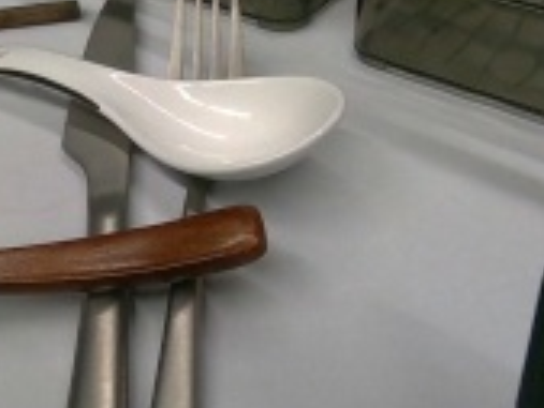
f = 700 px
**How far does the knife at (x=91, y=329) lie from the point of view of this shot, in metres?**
0.150 metres

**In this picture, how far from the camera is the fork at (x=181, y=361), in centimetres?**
14.4 centimetres

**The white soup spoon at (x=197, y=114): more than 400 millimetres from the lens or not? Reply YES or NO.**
NO

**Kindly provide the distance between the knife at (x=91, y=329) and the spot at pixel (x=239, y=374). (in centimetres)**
3.4 centimetres

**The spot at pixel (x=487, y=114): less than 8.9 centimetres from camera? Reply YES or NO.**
NO

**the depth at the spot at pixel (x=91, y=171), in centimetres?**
18.7 centimetres

